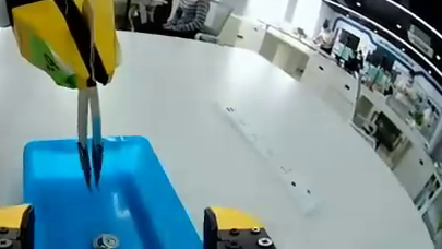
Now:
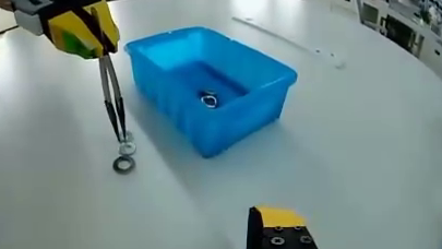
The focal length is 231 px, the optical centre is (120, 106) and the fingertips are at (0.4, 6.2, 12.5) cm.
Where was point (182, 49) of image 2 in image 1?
[112, 160]
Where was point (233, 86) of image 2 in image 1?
[147, 241]
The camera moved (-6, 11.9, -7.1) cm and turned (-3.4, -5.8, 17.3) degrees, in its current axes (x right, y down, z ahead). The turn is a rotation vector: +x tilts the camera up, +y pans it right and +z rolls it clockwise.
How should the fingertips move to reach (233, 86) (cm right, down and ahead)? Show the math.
In image 1: (147, 241)
Lens distortion: too large to triangulate
Estimated depth ≈ 25.7 cm
Right of the camera ≈ 13.6 cm
Down from the camera ≈ -2.4 cm
From the fingertips = (right, down, depth) - fingertips = (13.6, -2.4, 25.7) - (0.4, 6.2, 12.5) = (13.2, -8.6, 13.2) cm
Between the fingers? no
